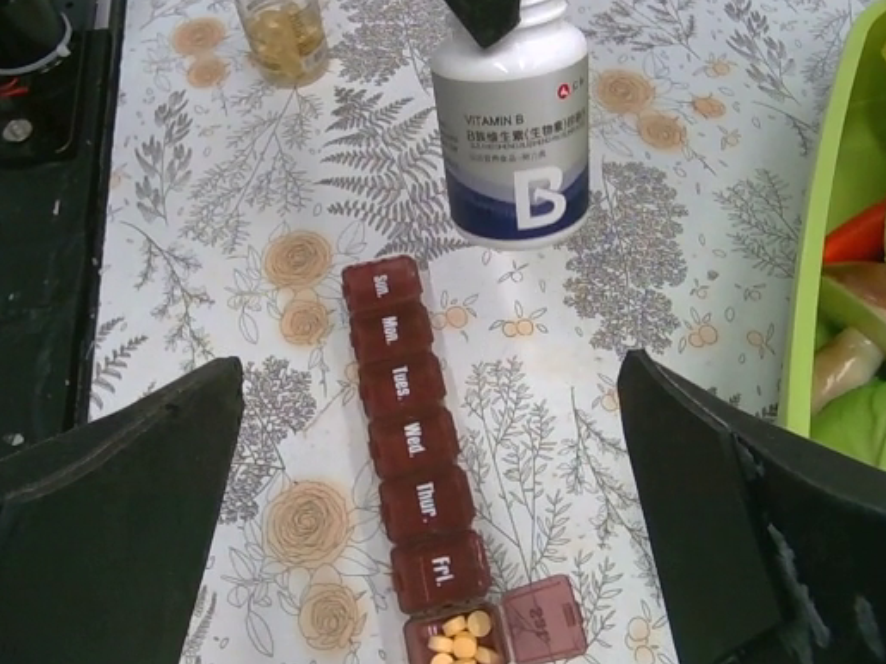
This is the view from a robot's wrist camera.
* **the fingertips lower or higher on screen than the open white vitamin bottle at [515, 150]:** lower
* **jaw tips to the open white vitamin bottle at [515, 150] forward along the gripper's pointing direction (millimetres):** 85
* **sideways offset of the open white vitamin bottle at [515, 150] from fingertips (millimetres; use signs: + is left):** -25
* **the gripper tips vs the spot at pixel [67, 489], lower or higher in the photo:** higher
